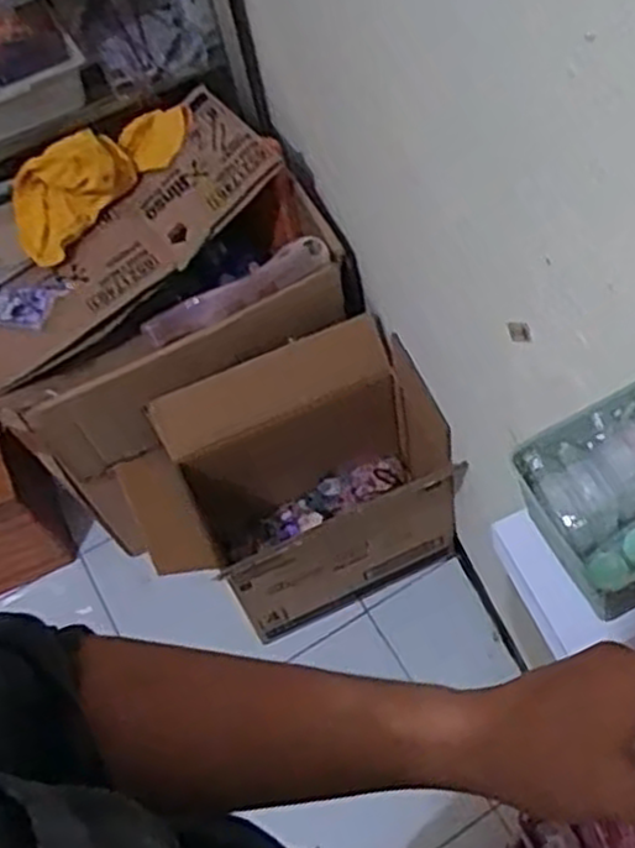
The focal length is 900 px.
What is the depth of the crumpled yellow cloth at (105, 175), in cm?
142.6
